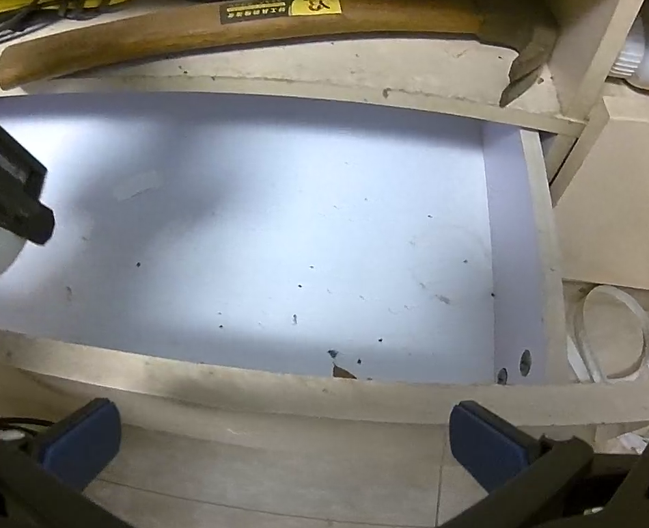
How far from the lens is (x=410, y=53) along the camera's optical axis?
24.4 centimetres

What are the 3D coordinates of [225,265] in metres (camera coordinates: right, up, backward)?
(-0.054, -0.001, -0.276)

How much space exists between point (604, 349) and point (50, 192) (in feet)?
1.371

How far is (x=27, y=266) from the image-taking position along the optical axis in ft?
0.887

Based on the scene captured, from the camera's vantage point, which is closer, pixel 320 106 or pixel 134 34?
pixel 134 34

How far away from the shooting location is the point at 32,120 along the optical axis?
12.72 inches

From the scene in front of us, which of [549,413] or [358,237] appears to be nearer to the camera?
[549,413]

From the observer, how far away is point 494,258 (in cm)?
28.0

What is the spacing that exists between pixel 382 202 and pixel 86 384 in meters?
0.196

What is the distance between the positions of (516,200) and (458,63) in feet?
0.252

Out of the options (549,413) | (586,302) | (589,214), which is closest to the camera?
(549,413)

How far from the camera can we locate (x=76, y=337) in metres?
0.253

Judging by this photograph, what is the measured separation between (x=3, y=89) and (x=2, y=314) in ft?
0.430

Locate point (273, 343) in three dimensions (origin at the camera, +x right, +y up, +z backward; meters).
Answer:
(-0.026, -0.041, -0.256)

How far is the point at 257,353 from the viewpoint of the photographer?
25.4 centimetres

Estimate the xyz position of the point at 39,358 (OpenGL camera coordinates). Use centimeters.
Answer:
(-10.6, -3.5, -16.6)

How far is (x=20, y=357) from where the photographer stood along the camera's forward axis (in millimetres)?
166

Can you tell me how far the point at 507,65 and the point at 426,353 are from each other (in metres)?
0.159

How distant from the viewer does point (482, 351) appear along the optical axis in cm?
25.9

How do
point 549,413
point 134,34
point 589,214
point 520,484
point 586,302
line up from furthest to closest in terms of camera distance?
point 586,302, point 589,214, point 134,34, point 549,413, point 520,484

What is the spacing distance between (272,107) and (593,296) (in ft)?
0.924

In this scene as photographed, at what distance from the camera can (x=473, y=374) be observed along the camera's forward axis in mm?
254

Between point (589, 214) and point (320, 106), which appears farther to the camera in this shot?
point (320, 106)
